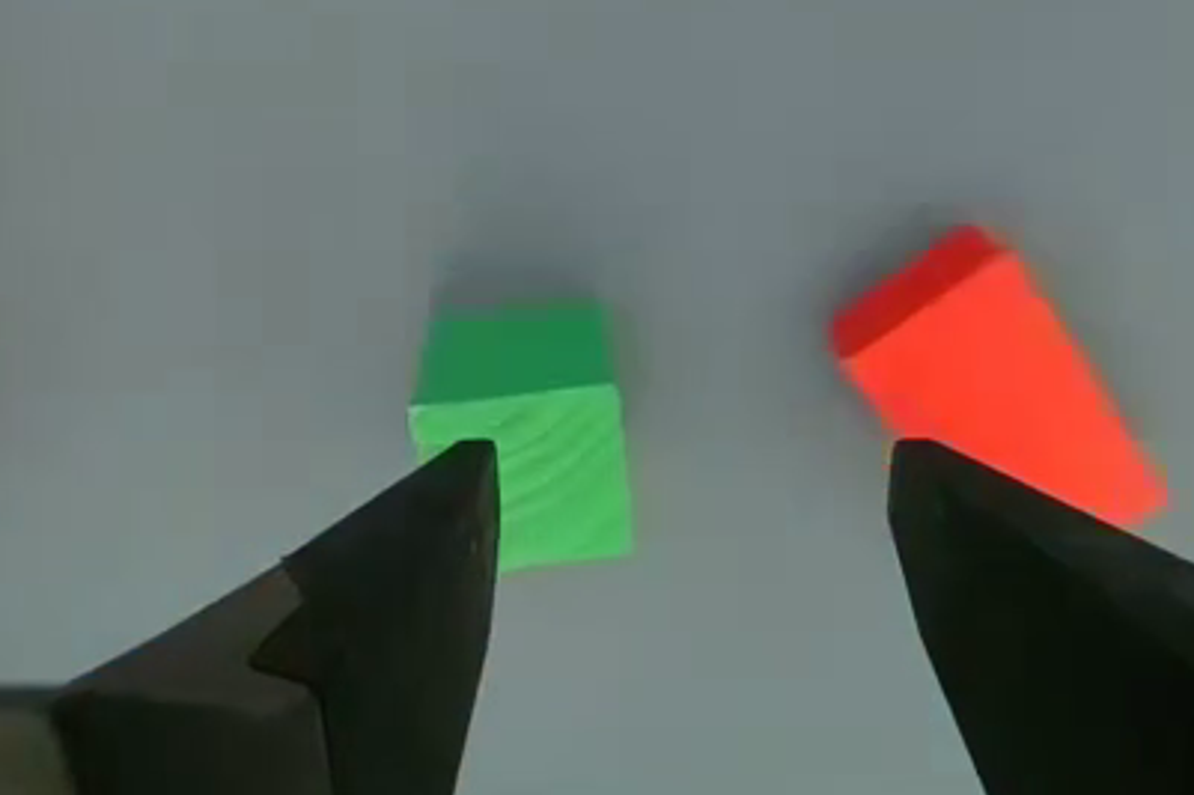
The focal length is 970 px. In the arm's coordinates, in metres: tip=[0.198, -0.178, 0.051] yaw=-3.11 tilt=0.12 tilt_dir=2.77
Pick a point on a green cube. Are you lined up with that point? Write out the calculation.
Green cube: at (519, 427)
Spot straight below the gripper: (617, 274)
Offset right in the image ≈ -0.019 m
Offset up in the image ≈ -0.013 m
Image right, in the arm's axes = (cos(yaw), sin(yaw)) = (cos(-3.11), sin(-3.11)) = (-1.000, -0.032)
Image up, in the arm's axes = (-sin(yaw), cos(yaw)) = (0.032, -1.000)
Move = offset right * image right + offset up * image up = -0.019 * (-1.000, -0.032) + (-0.013) * (0.032, -1.000) = (0.019, 0.014) m
Target = tip + move = (0.198, -0.178) + (0.019, 0.014) = (0.217, -0.164) m
Length of the move = sqrt(0.019^2 + 0.014^2) = 0.024 m
Lined up (within 0.02 m)? 0.024 >= 0.02, so no
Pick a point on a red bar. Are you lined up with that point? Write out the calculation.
Red bar: at (998, 379)
Spot straight below the gripper: (617, 274)
Offset right in the image ≈ 0.065 m
Offset up in the image ≈ -0.017 m
Image right, in the arm's axes = (cos(yaw), sin(yaw)) = (cos(-3.11), sin(-3.11)) = (-1.000, -0.032)
Image up, in the arm's axes = (-sin(yaw), cos(yaw)) = (0.032, -1.000)
Move = offset right * image right + offset up * image up = 0.065 * (-1.000, -0.032) + (-0.017) * (0.032, -1.000) = (-0.066, 0.015) m
Target = tip + move = (0.198, -0.178) + (-0.066, 0.015) = (0.132, -0.163) m
Length of the move = sqrt((-0.066)^2 + 0.015^2) = 0.068 m
Lined up (within 0.02 m)? 0.068 >= 0.02, so no
